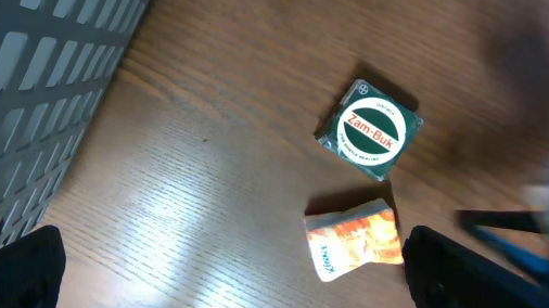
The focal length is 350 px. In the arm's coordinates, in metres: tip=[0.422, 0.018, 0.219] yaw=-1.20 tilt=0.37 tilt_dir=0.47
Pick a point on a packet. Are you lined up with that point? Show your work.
Packet: at (353, 238)
Where the gripper would land: (239, 138)
Offset right in the image ≈ 0.095 m
Offset up in the image ≈ -0.077 m
Image right, in the arm's axes = (cos(yaw), sin(yaw)) = (cos(-1.20), sin(-1.20)) = (0.362, -0.932)
Image up, in the arm's axes = (-sin(yaw), cos(yaw)) = (0.932, 0.362)
Move = offset right · image right + offset up · image up = 0.095 · (0.362, -0.932) + (-0.077) · (0.932, 0.362) = (-0.037, -0.116) m
Goal = tip + move = (0.422, 0.018) + (-0.037, -0.116) = (0.385, -0.098) m
Length of the move = √((-0.037)² + (-0.116)²) = 0.122 m
Lined up (within 0.02 m)? 0.122 ≥ 0.02, so no
